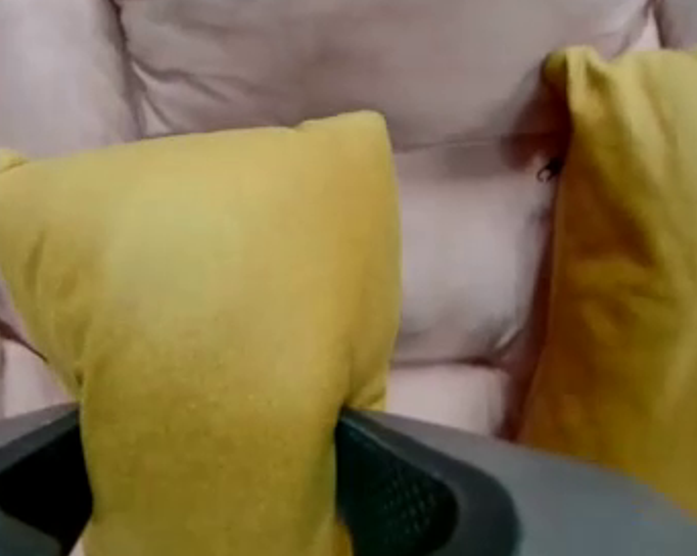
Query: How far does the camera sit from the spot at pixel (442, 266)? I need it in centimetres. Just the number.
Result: 18.9
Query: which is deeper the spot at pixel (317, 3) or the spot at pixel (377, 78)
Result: spot at pixel (377, 78)
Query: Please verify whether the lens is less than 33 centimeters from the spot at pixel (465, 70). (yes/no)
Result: Yes
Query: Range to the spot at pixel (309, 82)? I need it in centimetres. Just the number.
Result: 14.5
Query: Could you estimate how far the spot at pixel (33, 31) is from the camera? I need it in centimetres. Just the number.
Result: 8.0
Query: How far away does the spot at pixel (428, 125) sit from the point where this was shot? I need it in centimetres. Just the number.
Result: 17.0
